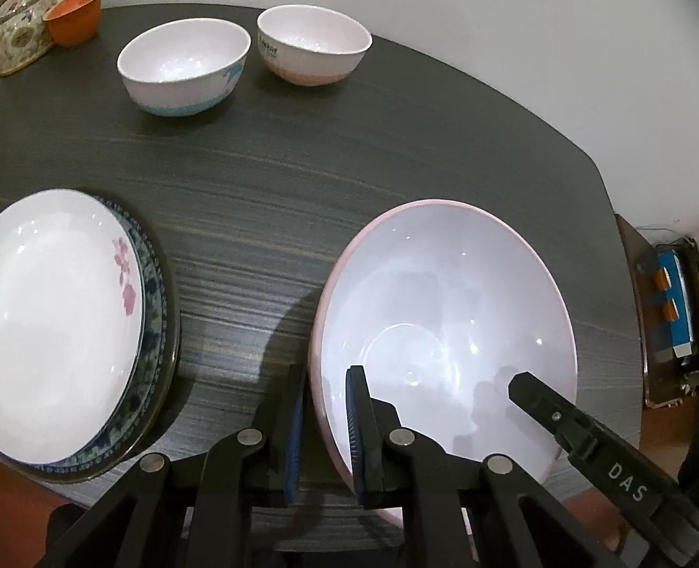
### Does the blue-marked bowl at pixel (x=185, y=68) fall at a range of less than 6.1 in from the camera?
No

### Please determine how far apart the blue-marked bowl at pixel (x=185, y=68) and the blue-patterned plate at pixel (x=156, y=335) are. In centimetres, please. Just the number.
23.9

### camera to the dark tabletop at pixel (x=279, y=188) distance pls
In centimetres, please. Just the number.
22.6

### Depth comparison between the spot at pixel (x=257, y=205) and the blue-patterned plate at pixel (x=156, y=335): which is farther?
spot at pixel (x=257, y=205)

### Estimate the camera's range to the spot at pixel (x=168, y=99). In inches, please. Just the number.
6.8

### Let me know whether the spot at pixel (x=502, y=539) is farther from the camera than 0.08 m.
No

